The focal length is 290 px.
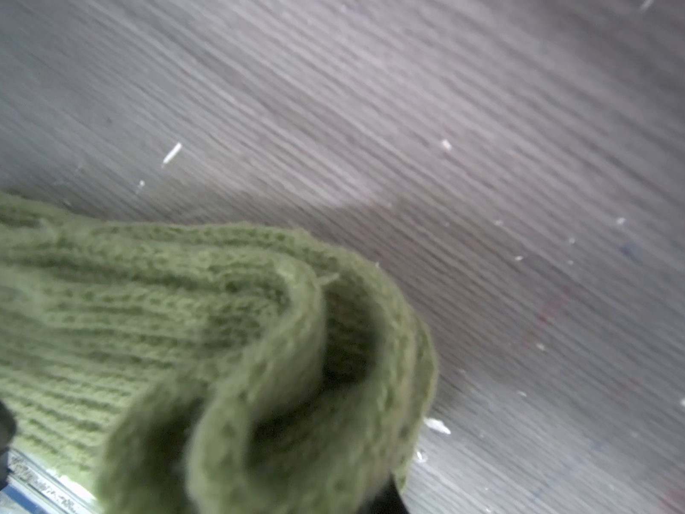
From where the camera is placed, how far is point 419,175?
70mm

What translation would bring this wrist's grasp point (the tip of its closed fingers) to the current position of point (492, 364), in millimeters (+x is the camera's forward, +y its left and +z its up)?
(-15, -37, 22)

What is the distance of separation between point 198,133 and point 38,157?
0.067 m

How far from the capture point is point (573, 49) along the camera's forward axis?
0.177ft

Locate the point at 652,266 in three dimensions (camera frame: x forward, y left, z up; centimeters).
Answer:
(6.0, -7.0, -0.2)

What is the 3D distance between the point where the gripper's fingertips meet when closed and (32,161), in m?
0.140

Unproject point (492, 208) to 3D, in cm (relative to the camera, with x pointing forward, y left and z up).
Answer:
(6.7, -3.6, 1.1)

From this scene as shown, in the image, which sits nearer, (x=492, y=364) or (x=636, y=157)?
(x=636, y=157)

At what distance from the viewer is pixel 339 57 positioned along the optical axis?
67 millimetres

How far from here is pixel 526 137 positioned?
61 millimetres

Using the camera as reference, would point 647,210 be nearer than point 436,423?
Yes

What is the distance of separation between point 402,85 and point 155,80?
0.068m

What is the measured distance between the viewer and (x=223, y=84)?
0.253ft

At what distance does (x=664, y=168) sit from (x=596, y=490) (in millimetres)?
87

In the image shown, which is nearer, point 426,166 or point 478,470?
point 426,166

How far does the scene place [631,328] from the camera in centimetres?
6.5

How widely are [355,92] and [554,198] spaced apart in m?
0.051

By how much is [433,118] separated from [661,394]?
0.086 metres

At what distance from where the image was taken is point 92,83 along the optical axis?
0.089 meters

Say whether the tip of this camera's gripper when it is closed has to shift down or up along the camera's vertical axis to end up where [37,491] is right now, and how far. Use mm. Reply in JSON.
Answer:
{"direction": "down", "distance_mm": 96}

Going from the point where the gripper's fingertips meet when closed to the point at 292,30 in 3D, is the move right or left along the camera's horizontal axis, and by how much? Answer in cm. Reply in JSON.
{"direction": "left", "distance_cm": 1.8}

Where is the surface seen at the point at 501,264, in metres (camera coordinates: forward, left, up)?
(0.070, -0.040, -0.002)

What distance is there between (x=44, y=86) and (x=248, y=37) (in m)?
0.073

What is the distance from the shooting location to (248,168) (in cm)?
8.2

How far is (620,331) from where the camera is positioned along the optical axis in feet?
0.218
